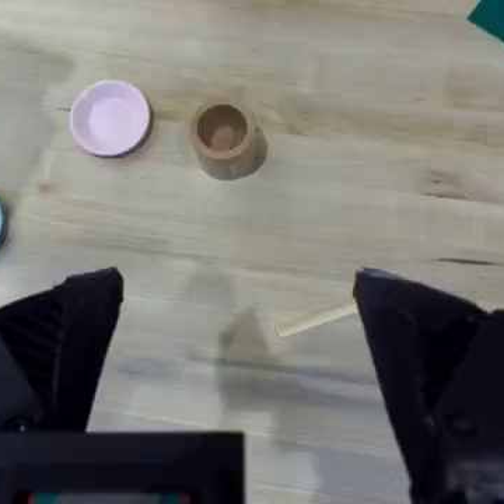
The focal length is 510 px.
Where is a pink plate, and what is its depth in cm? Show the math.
Location: (109, 111)
Endpoints: (70, 118), (150, 118)
Span in the image = 150 - 70 = 80 px
Actual span ≈ 8.0 cm
Distance = focal length · actual span / span in the image = 510 · 8.0 / 80 = 51.0 cm
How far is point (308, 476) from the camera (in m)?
0.44
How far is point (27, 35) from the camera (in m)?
0.54
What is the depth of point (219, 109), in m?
0.45
